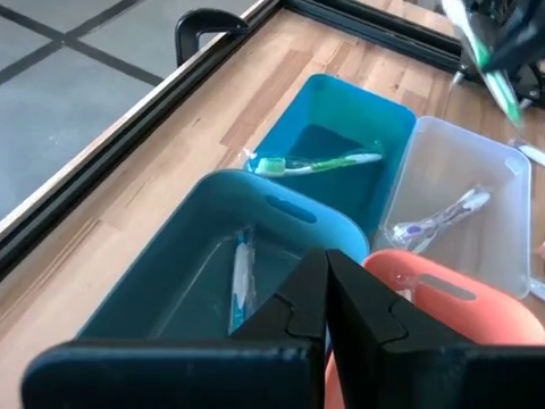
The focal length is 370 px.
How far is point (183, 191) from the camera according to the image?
1.248 feet

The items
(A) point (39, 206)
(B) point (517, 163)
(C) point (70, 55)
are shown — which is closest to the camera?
(A) point (39, 206)

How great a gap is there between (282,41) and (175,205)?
0.332 meters

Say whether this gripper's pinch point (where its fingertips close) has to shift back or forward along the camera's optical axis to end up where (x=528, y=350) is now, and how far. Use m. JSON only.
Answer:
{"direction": "back", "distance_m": 0.075}

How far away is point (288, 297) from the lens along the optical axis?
2.92 inches

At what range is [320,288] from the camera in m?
0.078

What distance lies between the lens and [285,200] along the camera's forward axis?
11.95 inches

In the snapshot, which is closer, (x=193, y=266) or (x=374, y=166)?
(x=193, y=266)

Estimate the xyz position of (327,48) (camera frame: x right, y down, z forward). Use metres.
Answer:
(0.086, -0.242, 0.567)

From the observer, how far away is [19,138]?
146.3 cm

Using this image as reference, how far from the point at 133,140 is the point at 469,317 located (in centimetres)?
36.6

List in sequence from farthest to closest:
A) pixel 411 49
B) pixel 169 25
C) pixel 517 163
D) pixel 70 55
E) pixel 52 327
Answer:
pixel 169 25 > pixel 70 55 > pixel 411 49 > pixel 517 163 > pixel 52 327

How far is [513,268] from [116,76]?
1.832 meters

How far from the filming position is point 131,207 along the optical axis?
1.187 feet

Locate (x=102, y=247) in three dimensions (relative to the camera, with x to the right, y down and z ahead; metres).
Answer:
(-0.152, 0.038, 0.335)

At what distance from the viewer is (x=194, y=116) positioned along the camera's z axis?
44.4 cm

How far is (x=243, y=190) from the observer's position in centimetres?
31.0

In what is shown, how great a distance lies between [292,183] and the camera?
373mm

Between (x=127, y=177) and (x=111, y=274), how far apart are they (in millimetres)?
106

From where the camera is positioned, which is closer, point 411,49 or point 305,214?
point 305,214

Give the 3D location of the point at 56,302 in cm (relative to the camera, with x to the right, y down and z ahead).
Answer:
(-17.4, 7.9, 30.3)

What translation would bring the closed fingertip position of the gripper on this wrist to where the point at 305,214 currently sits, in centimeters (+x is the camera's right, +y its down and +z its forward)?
(1.2, -1.2, 19.5)

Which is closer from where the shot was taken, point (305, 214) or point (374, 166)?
point (305, 214)

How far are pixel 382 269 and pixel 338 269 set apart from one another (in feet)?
0.670

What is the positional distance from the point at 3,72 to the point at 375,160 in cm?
188.7

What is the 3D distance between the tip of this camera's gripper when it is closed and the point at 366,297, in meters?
0.036

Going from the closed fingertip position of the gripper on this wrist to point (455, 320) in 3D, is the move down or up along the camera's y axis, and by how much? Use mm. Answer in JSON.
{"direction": "down", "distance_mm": 77}
